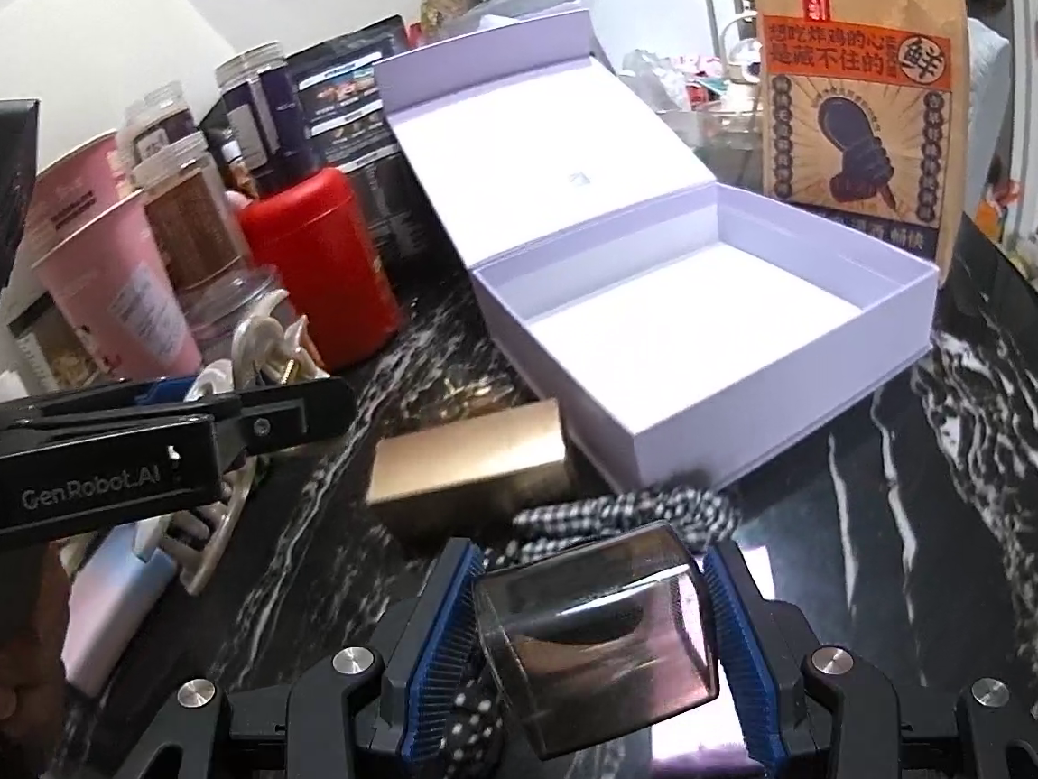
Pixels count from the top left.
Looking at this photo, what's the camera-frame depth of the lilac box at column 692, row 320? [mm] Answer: About 373 mm from the camera.
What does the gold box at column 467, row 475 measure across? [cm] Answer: Maybe 5.3 cm.
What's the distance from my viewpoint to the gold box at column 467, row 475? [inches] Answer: It's 9.8 in away.
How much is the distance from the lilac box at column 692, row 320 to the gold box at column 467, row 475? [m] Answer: About 0.198 m.
